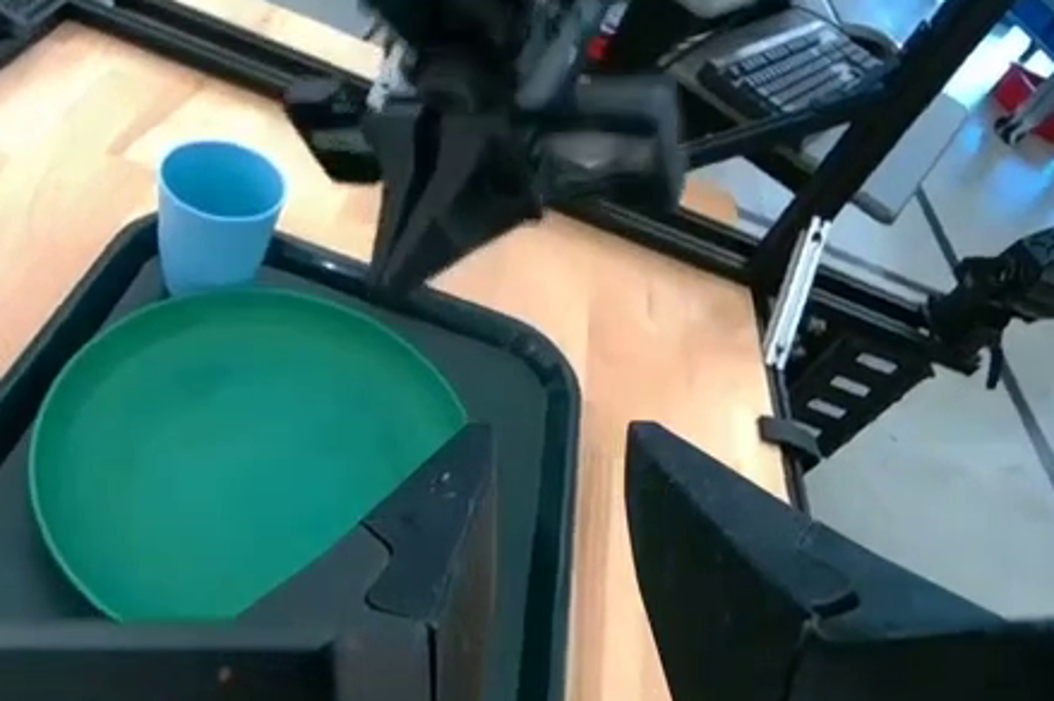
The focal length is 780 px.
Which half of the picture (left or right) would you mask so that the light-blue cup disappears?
left
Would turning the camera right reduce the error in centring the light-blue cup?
no
